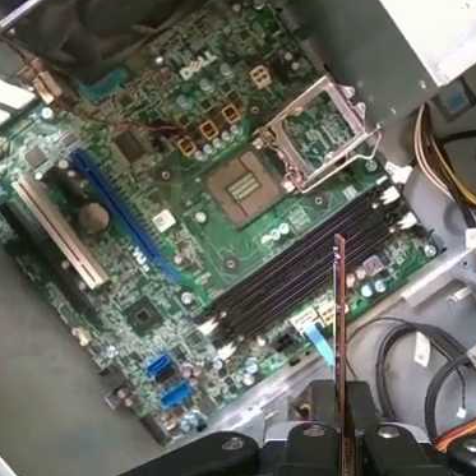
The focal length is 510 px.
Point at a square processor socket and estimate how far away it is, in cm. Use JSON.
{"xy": [243, 186], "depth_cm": 34.4}
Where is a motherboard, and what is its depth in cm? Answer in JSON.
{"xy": [171, 208], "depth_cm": 34.5}
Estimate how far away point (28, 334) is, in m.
0.314
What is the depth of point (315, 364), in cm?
37.3
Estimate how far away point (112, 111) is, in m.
0.337
